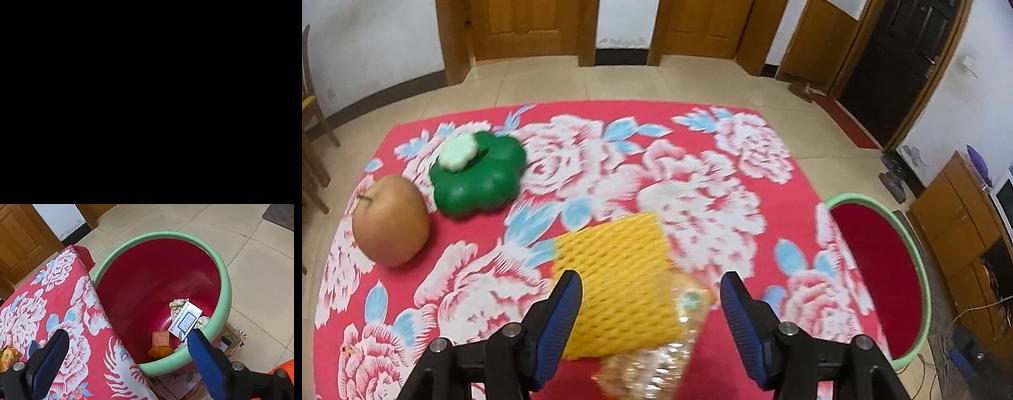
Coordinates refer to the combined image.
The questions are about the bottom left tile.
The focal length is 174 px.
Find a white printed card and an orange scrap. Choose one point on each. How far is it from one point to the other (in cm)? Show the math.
White printed card: pixel (185, 324), depth ≈ 40.2 cm
Orange scrap: pixel (159, 352), depth ≈ 37.3 cm
Difference in the image plane ≈ 8.9 cm
Depth difference = 40.2 - 37.3 = 2.9 cm
Straight-line distance = √(difference in the image plane² + depth difference²) = √(8.9² + 2.9²) = 9.4 cm
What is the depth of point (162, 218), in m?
1.421
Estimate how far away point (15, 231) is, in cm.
162.6
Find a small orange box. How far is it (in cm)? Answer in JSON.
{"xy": [161, 338], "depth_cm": 40.9}
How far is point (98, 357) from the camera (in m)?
0.194
